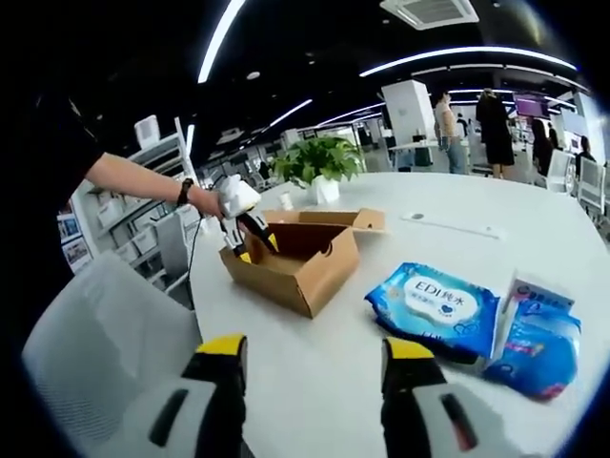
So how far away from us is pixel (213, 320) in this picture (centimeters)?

~37.0 cm

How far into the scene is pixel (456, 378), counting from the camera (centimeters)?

~14.7 cm

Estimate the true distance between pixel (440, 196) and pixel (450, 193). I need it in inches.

~2.0 in

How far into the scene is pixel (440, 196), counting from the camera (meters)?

~0.603 m

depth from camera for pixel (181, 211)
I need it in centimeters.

~197.7 cm

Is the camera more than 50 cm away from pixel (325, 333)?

No

